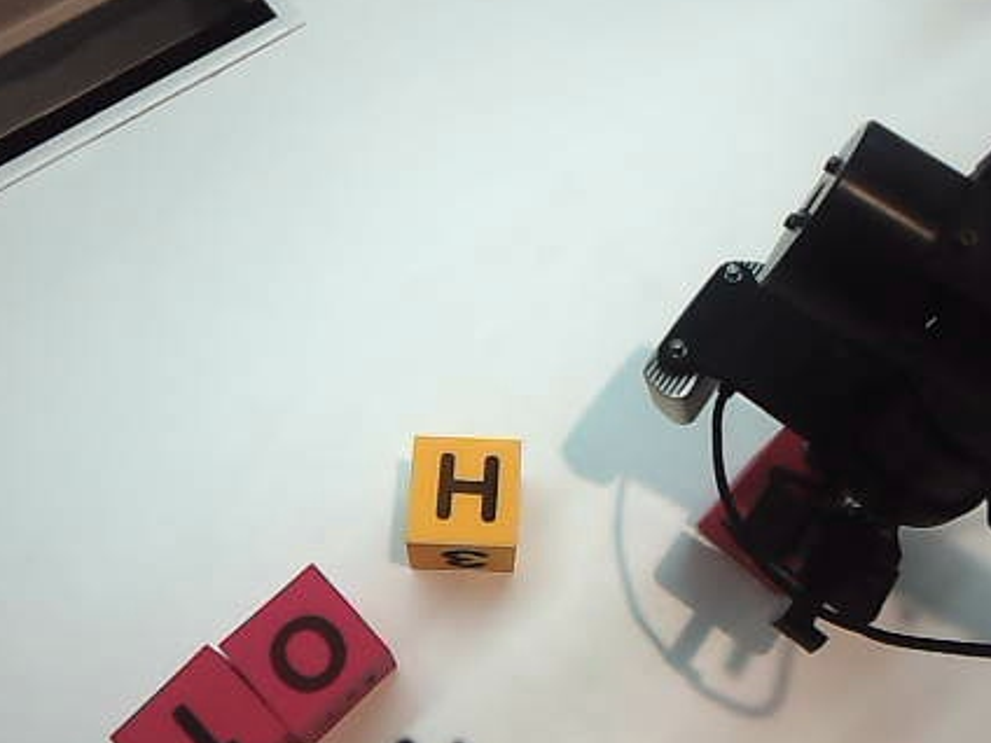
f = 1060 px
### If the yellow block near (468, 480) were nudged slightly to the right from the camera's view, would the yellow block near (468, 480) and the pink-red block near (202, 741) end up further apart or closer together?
further apart

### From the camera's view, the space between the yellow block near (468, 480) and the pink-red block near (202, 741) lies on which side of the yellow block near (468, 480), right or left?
left

